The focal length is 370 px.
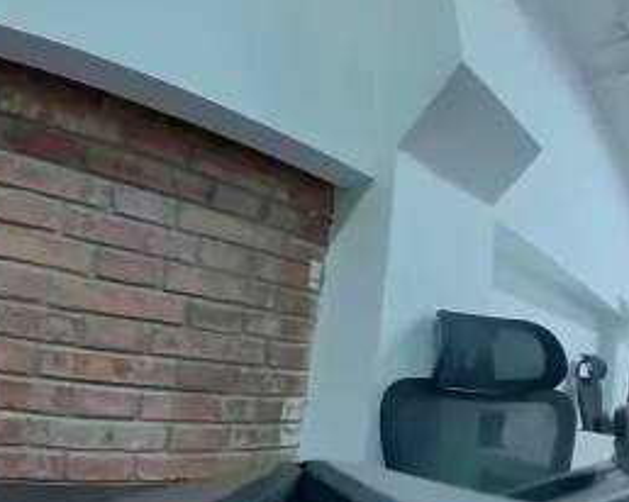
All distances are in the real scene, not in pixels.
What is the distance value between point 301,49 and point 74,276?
57.5cm

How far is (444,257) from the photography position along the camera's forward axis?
776mm

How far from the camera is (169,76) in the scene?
19.66 inches

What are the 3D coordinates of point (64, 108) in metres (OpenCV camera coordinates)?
(-0.411, -0.245, 0.515)

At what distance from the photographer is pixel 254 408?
68.1 cm

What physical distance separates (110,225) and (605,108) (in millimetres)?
3412

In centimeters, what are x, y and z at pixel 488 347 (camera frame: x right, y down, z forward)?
(34.5, 18.6, 68.0)

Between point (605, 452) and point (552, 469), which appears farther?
point (605, 452)

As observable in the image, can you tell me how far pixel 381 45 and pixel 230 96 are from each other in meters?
0.463

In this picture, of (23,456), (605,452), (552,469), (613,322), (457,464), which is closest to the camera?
(23,456)

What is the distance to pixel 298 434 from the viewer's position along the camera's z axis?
73.6 centimetres

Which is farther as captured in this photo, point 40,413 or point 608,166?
point 608,166

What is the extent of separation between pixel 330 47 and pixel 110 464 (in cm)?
88.7

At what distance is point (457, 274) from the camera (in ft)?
2.607

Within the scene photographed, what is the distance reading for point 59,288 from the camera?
49.4 centimetres

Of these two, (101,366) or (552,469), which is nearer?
(101,366)

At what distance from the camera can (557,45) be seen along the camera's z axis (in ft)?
6.103

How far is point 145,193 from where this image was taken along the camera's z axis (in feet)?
1.947

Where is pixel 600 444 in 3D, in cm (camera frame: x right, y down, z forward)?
(107.6, 69.8, 108.4)

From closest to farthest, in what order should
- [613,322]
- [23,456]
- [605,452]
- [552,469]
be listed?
[23,456]
[552,469]
[605,452]
[613,322]

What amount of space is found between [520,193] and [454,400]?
2.670 ft

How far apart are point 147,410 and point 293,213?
48.3 cm

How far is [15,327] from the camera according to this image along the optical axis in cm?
44.5
